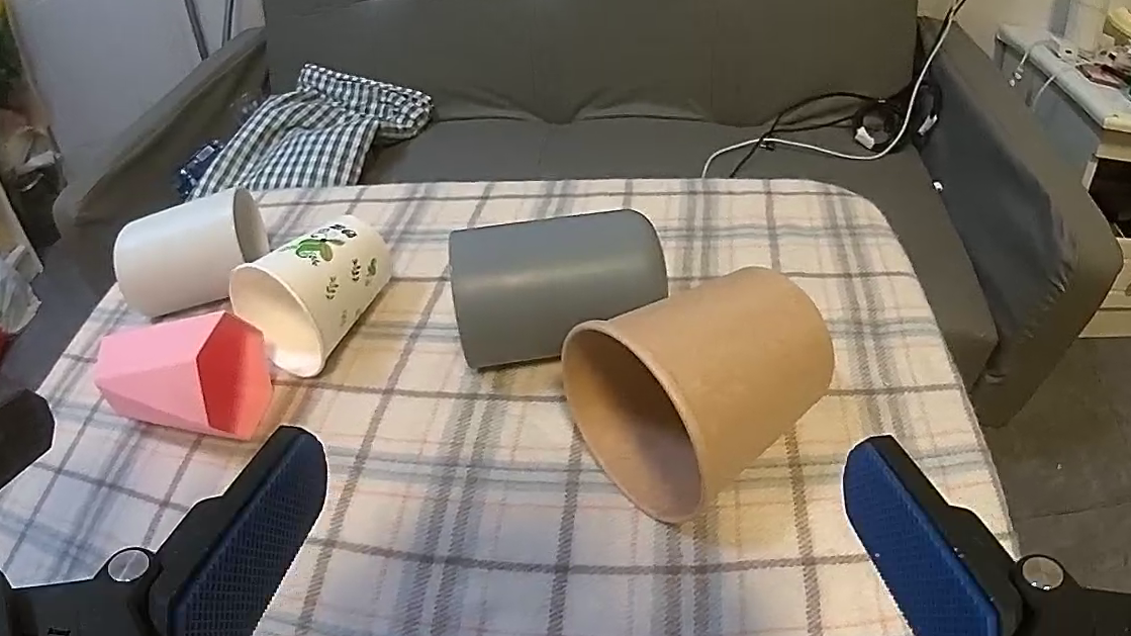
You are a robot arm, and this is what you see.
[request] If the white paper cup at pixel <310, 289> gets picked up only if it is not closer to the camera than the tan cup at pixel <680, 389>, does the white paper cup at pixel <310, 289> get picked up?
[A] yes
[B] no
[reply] A
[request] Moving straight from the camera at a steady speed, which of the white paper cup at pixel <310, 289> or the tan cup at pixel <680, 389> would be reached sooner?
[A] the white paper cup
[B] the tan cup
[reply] B
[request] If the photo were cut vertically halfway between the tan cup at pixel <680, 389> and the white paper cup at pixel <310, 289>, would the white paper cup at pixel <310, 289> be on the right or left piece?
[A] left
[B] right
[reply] A
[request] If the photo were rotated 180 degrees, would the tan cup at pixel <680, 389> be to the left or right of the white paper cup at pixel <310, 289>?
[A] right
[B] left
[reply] B
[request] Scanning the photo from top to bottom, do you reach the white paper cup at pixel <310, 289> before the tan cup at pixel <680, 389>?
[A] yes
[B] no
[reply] A
